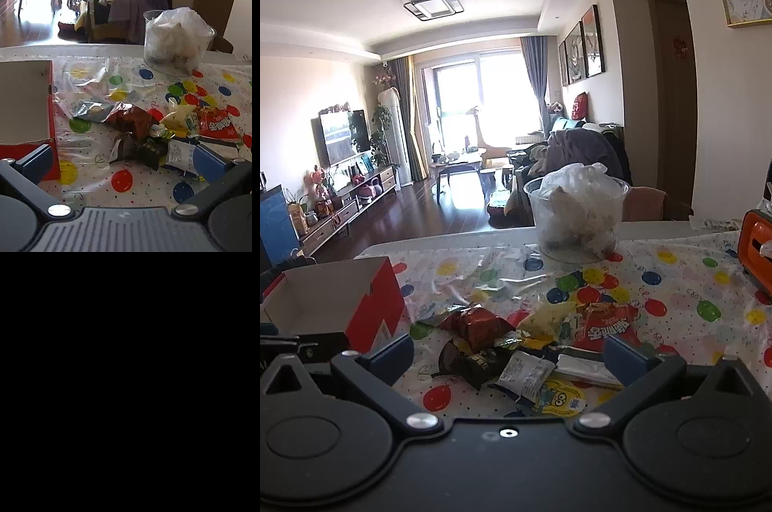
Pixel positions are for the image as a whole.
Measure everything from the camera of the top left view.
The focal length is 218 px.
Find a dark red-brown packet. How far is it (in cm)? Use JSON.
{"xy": [132, 119], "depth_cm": 40.6}
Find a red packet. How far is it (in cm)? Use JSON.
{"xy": [219, 124], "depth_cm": 44.9}
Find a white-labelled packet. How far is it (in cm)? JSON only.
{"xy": [180, 153], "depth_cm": 37.5}
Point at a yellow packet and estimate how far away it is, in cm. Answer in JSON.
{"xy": [178, 119], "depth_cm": 44.1}
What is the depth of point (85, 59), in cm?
65.6
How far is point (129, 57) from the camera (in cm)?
69.7
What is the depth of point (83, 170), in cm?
35.2
